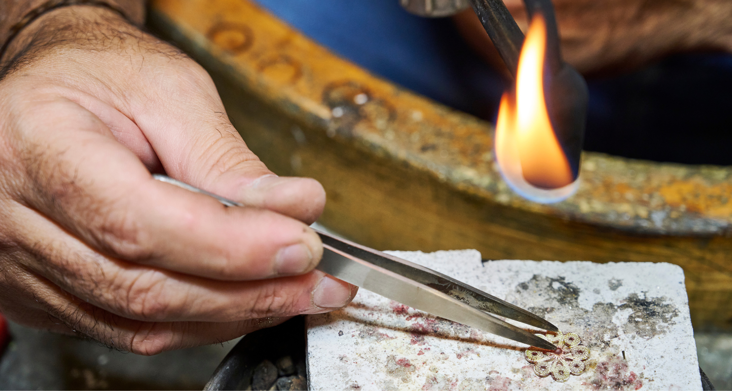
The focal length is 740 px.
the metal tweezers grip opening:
0.012 meters
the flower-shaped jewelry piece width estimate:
0.020 meters
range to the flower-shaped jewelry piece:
0.238 meters
